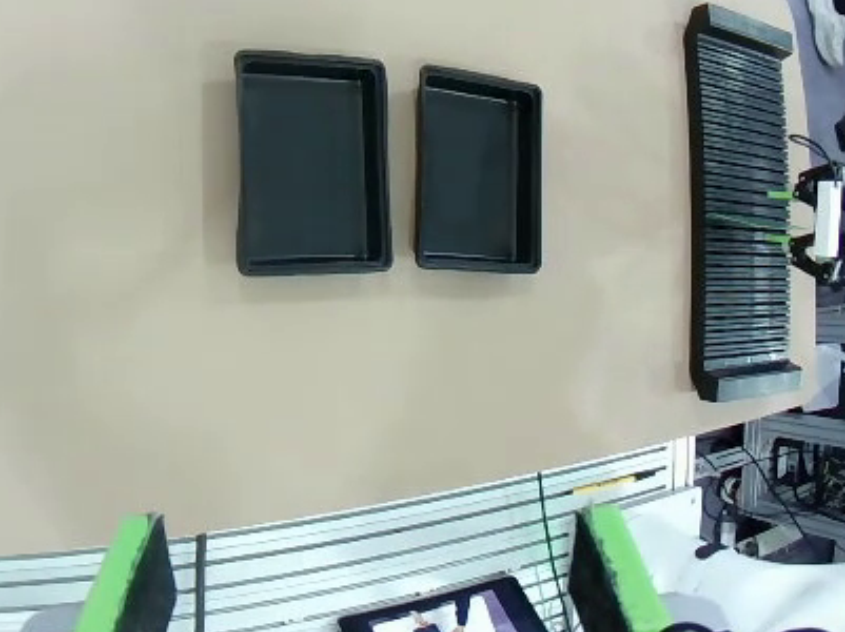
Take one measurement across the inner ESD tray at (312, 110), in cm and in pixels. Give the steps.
True size ≈ 13.1 cm
Edge pixels: (240, 163), (387, 161)
Size in pixels = √((387 - 240)² + (163 - 161)²) = 147 px
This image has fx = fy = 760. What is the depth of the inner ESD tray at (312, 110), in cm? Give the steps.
Depth = focal length · true size / size in pixels = 760 · 13.1 / 147 = 67.7 cm
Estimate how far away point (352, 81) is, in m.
0.675
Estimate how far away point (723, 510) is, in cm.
208.3
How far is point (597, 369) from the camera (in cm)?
80.4
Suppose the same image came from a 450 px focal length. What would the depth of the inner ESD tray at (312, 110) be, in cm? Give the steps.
Depth = focal length · true size / size in pixels = 450 · 13.1 / 147 = 40.1 cm
